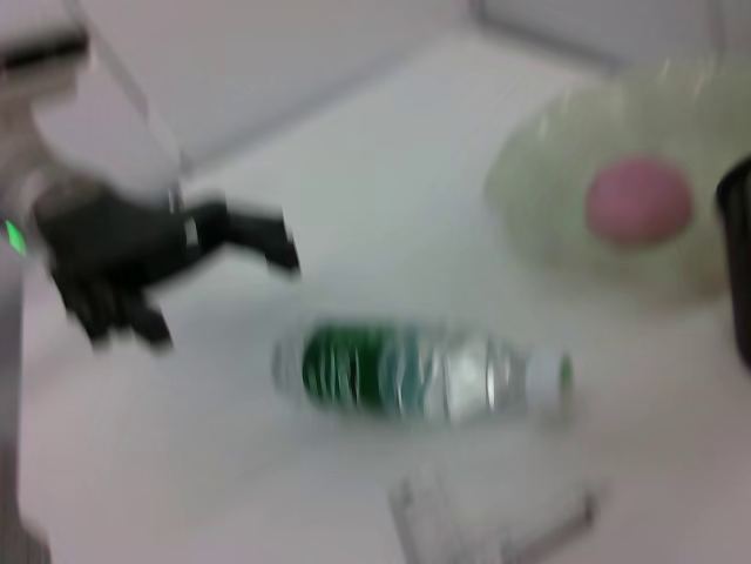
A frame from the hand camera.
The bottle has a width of 5.1cm.
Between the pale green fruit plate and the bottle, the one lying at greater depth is the pale green fruit plate.
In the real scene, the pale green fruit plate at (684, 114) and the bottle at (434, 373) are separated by 28.9cm, point to point.
